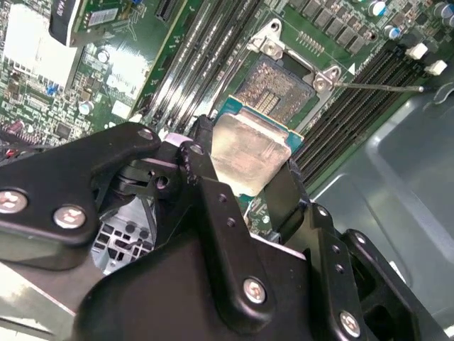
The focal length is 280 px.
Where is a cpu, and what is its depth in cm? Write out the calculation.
Pixel: (249, 150)
Endpoints: (213, 132), (277, 170)
Apparent size = √((277 - 213)² + (170 - 132)²) = 74 px
Actual size ≈ 4.0 cm
Depth = focal length · actual size / apparent size = 280 · 4.0 / 74 = 15.1 cm
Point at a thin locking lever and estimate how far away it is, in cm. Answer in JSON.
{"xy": [376, 87], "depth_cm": 20.7}
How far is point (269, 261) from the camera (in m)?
0.08
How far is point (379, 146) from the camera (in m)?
0.23
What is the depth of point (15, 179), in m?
0.06
